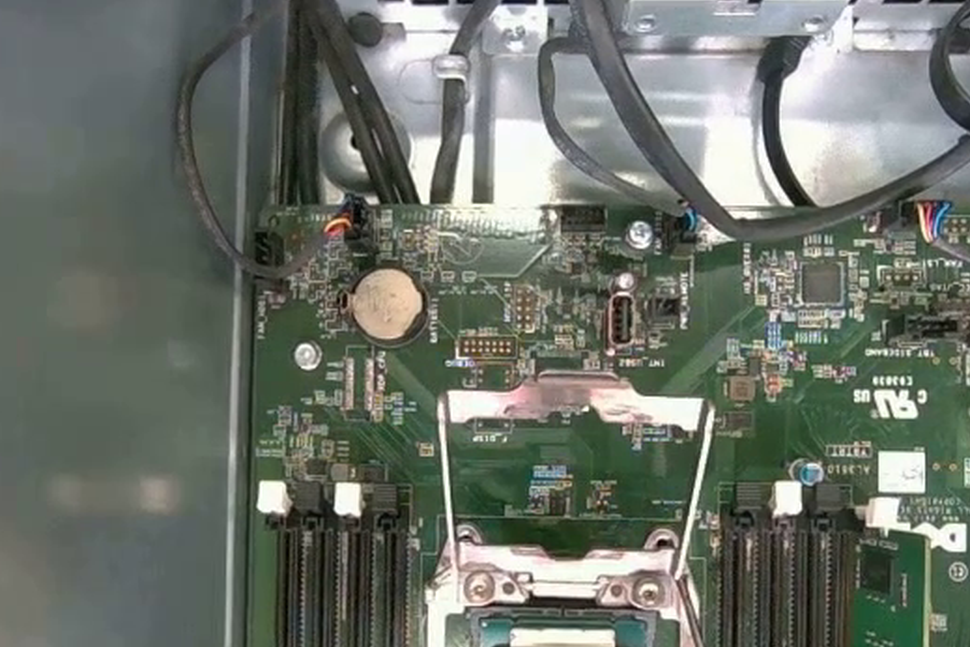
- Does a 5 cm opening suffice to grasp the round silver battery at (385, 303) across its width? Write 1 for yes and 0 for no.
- 1
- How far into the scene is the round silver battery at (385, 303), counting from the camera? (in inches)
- It's about 8.2 in away.
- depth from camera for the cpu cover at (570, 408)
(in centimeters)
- The camera is 20.6 cm from the cpu cover at (570, 408).
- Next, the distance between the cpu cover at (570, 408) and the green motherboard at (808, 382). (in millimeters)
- My estimate is 67 mm.
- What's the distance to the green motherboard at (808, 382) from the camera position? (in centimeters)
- Maybe 20.8 cm.
